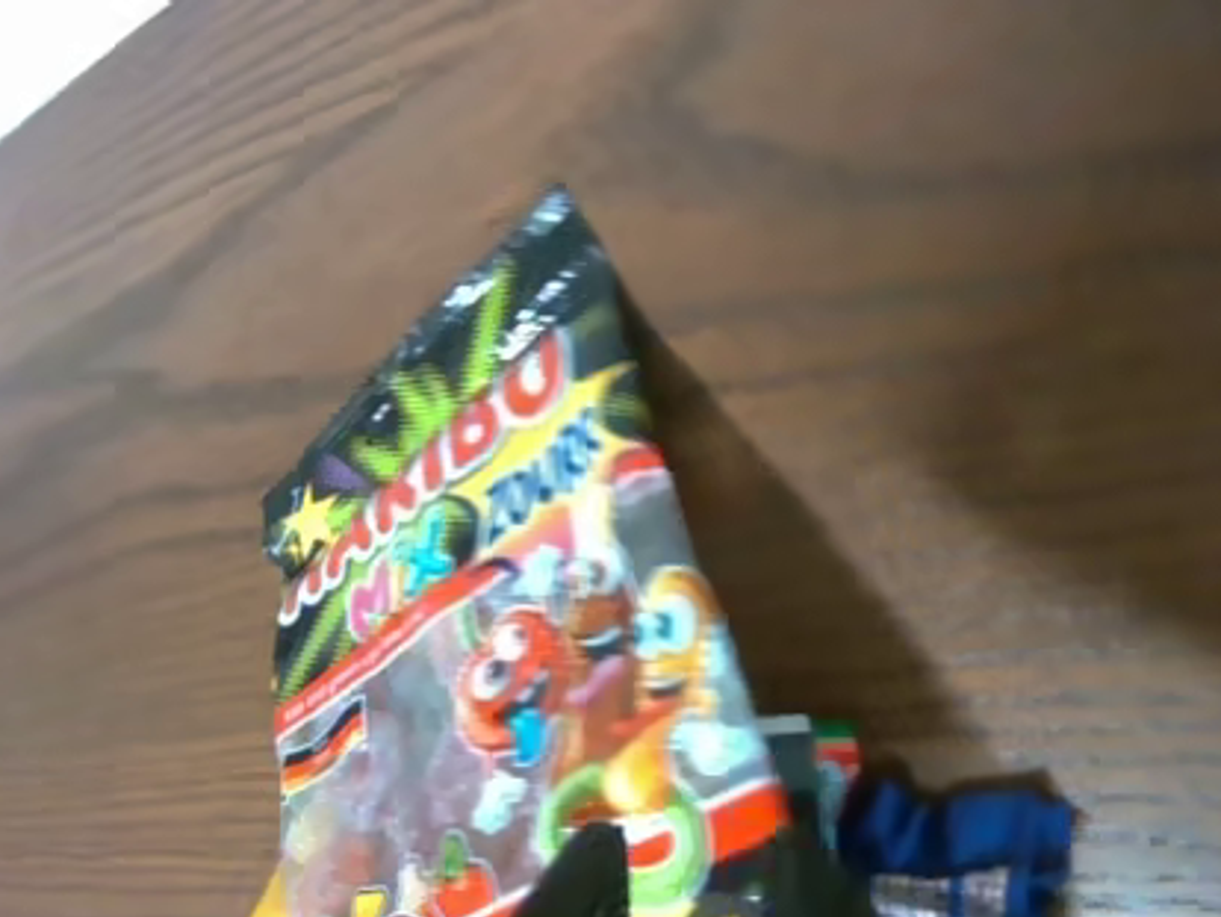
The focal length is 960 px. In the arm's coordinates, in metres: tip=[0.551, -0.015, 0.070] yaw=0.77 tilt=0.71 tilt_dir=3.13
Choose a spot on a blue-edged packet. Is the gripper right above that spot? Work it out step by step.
Blue-edged packet: at (959, 856)
Going straight down, the gripper lands at: (920, 743)
Gap right in the picture ≈ 0.007 m
Gap up in the picture ≈ -0.017 m
Picture right, in the arm's axes = (cos(yaw), sin(yaw)) = (cos(0.77), sin(0.77)) = (0.718, 0.696)
Picture up, in the arm's axes = (-sin(yaw), cos(yaw)) = (-0.696, 0.718)
Move = gap right × picture right + gap up × picture up = 0.007 × (0.718, 0.696) + (-0.017) × (-0.696, 0.718) = (0.017, -0.007) m
Goal = tip + move = (0.551, -0.015) + (0.017, -0.007) = (0.568, -0.022) m
Length of the move = √(0.017² + (-0.007)²) = 0.018 m
Lined up (within 0.02 m)? 0.018 < 0.02, so yes
